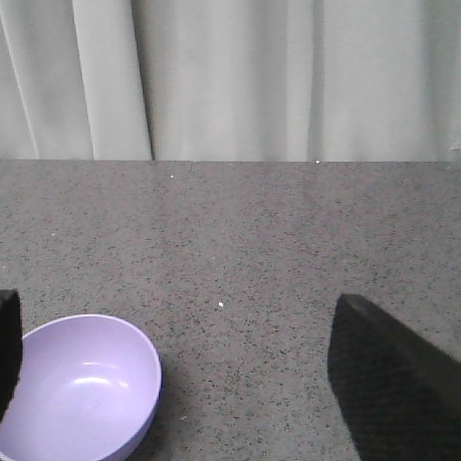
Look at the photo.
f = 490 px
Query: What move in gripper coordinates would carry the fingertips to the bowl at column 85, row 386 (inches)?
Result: Left 2.9 inches / down 8.5 inches / forward 8.9 inches
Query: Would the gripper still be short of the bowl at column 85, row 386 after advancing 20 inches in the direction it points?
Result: No
